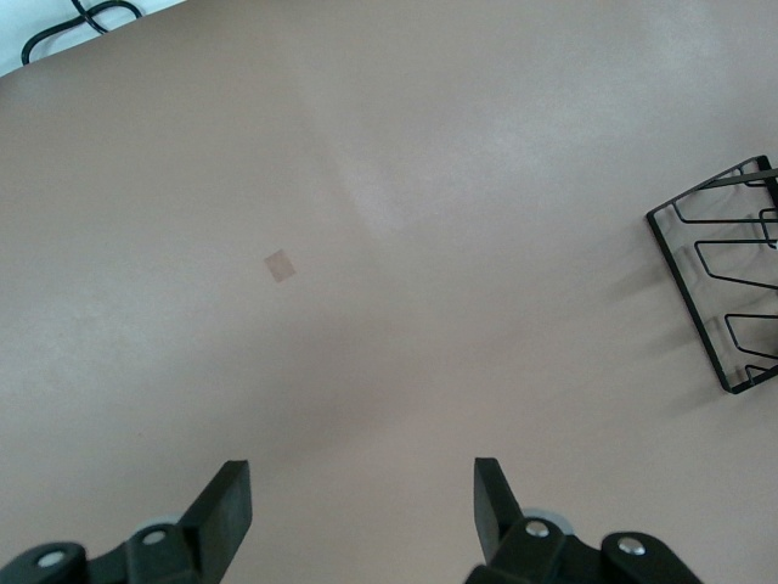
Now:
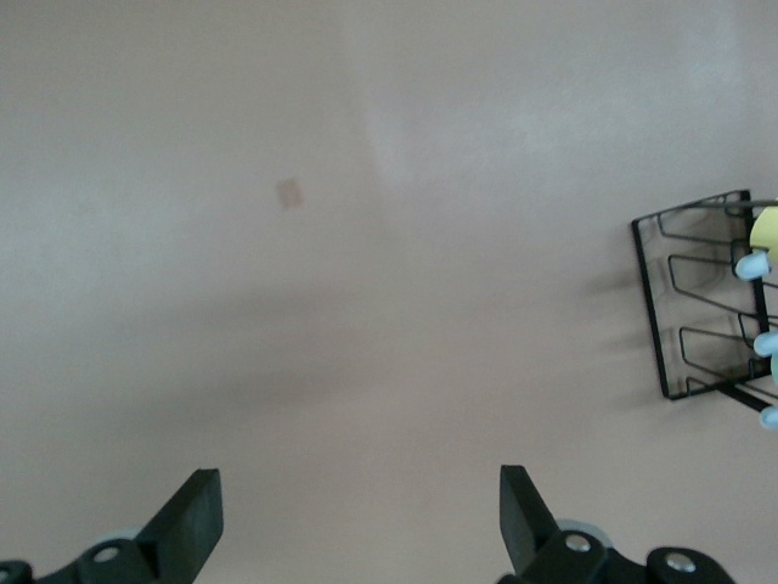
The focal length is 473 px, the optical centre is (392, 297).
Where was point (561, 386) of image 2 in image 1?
[610, 404]
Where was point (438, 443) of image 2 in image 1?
hidden
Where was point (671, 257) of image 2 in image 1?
[697, 243]
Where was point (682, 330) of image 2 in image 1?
[728, 317]
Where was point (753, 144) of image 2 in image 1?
[752, 107]
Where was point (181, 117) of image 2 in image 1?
[162, 217]
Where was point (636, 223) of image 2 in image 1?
[651, 215]
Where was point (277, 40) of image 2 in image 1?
[240, 121]
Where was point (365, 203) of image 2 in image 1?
[361, 260]
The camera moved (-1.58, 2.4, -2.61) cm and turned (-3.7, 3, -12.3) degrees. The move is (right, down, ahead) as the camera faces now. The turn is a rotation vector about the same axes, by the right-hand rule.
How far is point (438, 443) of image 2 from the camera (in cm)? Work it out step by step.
Match in image 1: hidden, so can't triangulate
Depth ≈ 57.9 cm
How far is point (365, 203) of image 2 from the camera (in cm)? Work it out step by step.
Match in image 1: (361, 260)
Lens distortion: small
With the camera's turn undone = (361, 260) rotated by (3.7, -3, 12.3) degrees = (348, 221)
Disparity in y = 221 − 203 = 18 px
Pixels from centre = 221 − 297 = -76 px
Depth = (focal length × move down − pixels from centre × move ahead) / disparity = (473 × 2.4 − (-76) × (-2.61)) / 18 = (1135.2 − 198.36) / 18 = 936.84 / 18 = 52.0 cm
